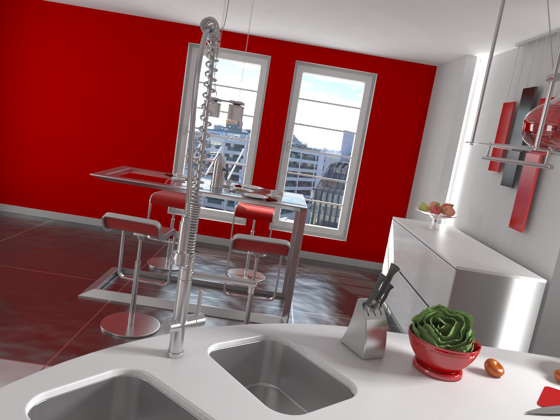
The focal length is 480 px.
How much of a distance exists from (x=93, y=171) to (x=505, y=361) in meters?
5.42

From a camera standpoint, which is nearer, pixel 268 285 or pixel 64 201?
pixel 268 285

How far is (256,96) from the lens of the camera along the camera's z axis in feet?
19.7

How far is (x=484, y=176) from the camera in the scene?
14.9ft

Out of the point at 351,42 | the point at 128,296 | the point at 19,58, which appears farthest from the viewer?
the point at 19,58

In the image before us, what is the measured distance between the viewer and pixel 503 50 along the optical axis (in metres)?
4.46

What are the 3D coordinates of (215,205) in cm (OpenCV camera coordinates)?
(-84, -5, 625)

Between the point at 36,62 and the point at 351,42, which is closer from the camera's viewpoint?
the point at 351,42

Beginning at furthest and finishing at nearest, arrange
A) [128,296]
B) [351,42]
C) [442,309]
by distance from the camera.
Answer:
[351,42] > [128,296] > [442,309]

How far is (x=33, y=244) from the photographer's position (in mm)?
5001

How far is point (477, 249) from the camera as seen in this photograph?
3890 mm

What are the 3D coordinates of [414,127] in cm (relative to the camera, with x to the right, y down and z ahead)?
(166, -102, 596)

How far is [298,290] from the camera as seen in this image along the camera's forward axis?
16.1 ft

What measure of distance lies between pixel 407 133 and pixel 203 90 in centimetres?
257

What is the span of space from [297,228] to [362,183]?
7.93ft

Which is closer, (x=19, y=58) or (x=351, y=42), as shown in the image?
(x=351, y=42)

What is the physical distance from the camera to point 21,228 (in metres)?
5.51

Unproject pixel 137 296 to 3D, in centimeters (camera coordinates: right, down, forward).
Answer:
(-117, 71, 398)

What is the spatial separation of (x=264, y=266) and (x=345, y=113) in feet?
7.09

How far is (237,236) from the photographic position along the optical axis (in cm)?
316

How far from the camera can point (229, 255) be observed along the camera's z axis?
359 centimetres

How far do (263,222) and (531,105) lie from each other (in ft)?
11.1

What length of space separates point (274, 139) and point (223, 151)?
2.21 ft
